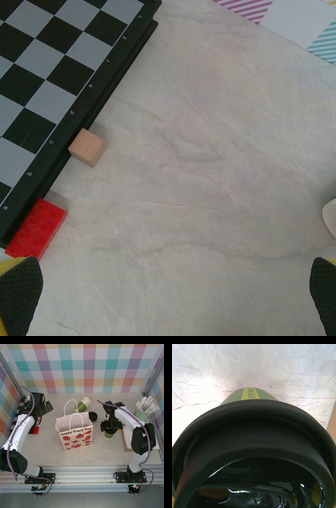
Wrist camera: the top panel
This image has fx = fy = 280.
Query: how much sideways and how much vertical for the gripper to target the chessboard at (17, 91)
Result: 17.2 cm left / 1.8 cm up
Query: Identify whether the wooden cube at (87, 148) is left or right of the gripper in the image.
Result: left
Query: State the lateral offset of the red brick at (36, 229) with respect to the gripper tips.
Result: 14.5 cm left
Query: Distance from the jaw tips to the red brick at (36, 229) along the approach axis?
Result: 16.2 cm
